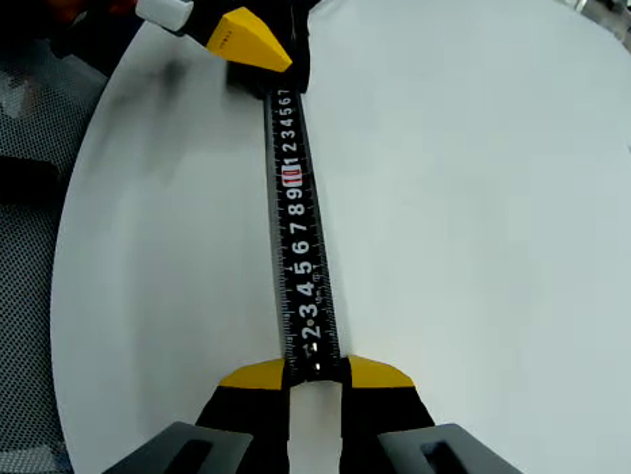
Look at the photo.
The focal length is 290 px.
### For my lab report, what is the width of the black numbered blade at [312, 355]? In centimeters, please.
Roughly 2.2 centimeters.

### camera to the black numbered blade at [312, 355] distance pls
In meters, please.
Roughly 0.107 meters.

